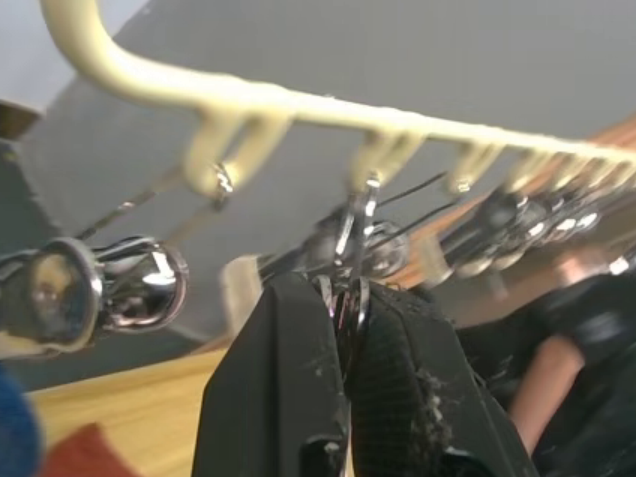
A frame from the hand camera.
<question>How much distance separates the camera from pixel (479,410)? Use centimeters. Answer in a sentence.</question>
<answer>Pixel (479,410) lies at roughly 6.8 cm from the camera.</answer>
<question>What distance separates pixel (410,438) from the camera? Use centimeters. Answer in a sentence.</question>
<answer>The camera sees pixel (410,438) at a depth of 6.7 cm.</answer>
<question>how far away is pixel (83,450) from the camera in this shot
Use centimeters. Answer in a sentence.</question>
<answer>Relative to the camera, pixel (83,450) sits at a depth of 30.5 cm.</answer>
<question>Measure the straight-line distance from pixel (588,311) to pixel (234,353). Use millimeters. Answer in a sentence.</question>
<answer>A straight line from pixel (588,311) to pixel (234,353) would be 1001 mm long.</answer>
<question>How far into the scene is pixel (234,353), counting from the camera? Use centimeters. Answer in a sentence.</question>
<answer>From where the picture was taken, pixel (234,353) is about 7.4 cm away.</answer>
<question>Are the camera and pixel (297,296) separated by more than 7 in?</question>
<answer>No</answer>
